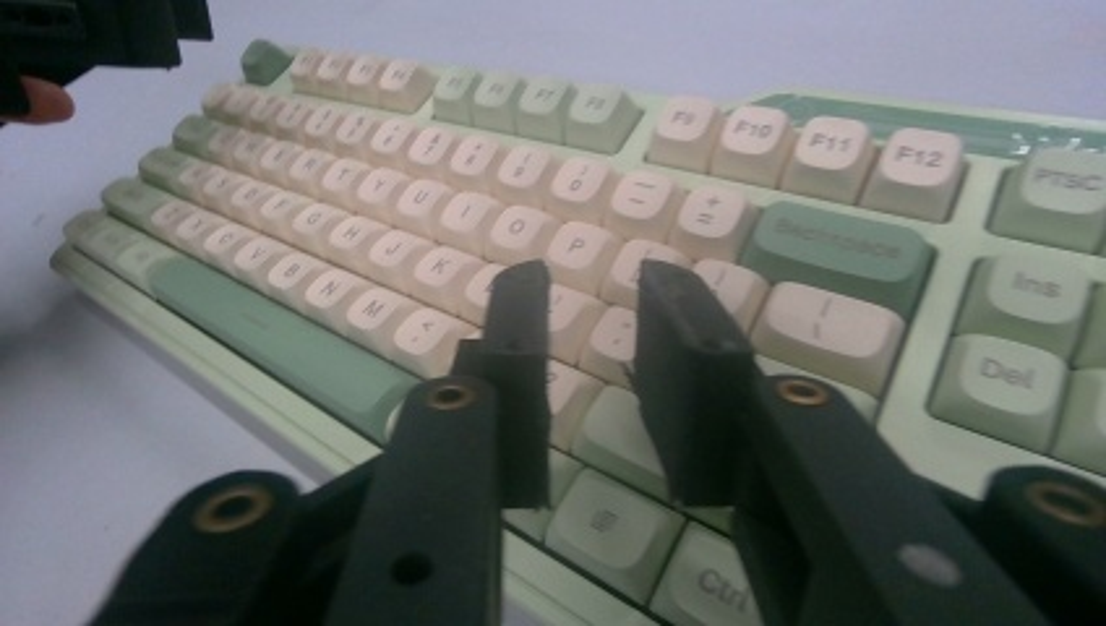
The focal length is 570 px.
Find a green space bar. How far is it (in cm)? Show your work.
Location: (324, 369)
Opposite edges: (261, 369), (292, 312)
Apparent size = sqrt((292 - 261)^2 + (369 - 312)^2) = 65 px
Physical size: about 1.8 cm
Distance from the camera = focal length * physical size / apparent size = 570 * 1.8 / 65 = 15.8 cm
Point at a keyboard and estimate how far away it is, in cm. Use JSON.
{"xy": [885, 225], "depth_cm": 12.0}
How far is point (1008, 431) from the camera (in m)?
0.099
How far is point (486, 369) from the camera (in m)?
0.078
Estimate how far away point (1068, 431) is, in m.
0.095
